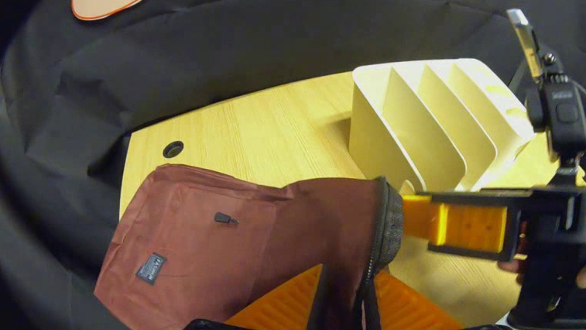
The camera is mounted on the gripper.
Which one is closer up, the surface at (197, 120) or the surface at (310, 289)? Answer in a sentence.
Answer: Comparing how far the surface at (197, 120) and the surface at (310, 289) are from the camera, the nearer is the surface at (310, 289).
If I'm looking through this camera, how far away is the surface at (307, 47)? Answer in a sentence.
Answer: In camera coordinates, the surface at (307, 47) has a depth of 56.0 cm.
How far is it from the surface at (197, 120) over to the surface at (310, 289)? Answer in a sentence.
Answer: The surface at (197, 120) and the surface at (310, 289) sit about 59.9 cm from each other.
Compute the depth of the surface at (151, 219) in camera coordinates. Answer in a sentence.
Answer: The distance between the lens and the surface at (151, 219) is 36.2 cm.
